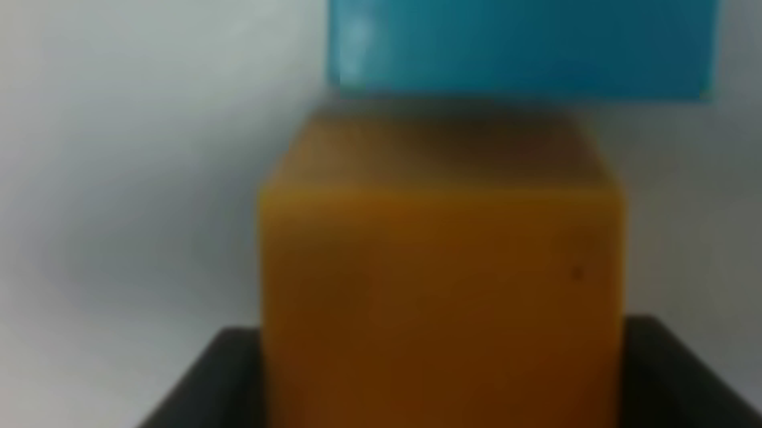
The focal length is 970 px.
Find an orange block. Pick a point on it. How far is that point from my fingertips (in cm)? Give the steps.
Where the fingertips would meet: at (414, 369), depth ≈ 12.0 cm
Orange block: at (443, 252), depth ≈ 11.0 cm
Ahead = object depth - fingertip depth = 11.0 - 12.0 = -1.0 cm
Right of the fingertips ≈ 0.3 cm
Down from the fingertips ≈ -1.6 cm
Distance = sqrt(ahead^2 + right^2 + down^2) = sqrt((-1.0)^2 + 0.3^2 + (-1.6)^2) = 1.9 cm
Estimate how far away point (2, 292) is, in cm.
14.9
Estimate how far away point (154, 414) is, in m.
0.10
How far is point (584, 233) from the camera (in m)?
0.11
